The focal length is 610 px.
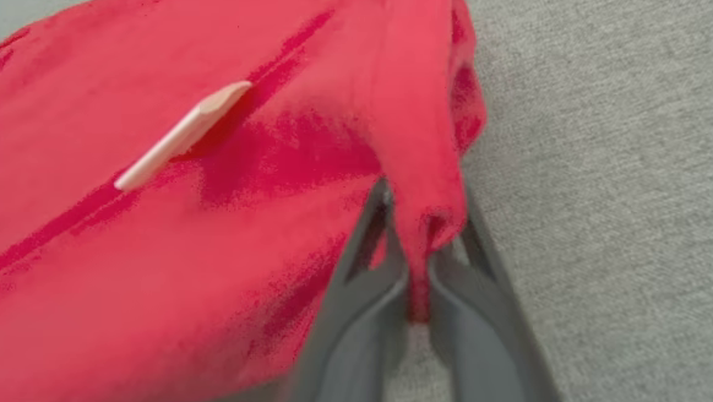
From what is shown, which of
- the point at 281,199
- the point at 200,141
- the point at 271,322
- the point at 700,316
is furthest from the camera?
the point at 200,141

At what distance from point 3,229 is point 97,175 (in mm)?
37

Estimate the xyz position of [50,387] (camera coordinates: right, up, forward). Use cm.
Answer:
(-7.3, -4.5, 15.5)

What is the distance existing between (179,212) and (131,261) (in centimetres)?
1.9

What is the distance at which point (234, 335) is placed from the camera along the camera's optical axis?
147 mm

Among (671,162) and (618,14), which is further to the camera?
(618,14)

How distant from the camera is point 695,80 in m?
0.151

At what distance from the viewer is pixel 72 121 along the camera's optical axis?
0.785 feet

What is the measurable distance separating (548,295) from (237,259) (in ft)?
0.254

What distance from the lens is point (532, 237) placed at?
0.481 ft

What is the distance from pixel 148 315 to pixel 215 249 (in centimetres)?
2.3

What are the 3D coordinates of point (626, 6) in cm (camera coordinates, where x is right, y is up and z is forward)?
(8.2, 5.9, 17.3)

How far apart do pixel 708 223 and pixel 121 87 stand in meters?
0.209

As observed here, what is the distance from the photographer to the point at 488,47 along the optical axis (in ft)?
0.607

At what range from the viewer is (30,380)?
0.516 feet

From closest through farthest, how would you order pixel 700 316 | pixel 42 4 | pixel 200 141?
pixel 700 316 < pixel 200 141 < pixel 42 4

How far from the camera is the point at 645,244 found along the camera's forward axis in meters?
0.135

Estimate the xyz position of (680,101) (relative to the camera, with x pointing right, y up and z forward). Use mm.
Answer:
(85, 26, 150)

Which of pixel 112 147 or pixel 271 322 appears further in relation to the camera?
pixel 112 147

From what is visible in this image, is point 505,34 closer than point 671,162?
No

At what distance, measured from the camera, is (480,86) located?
0.178m

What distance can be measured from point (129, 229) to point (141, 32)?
10.9 cm

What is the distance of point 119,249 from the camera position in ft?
0.609
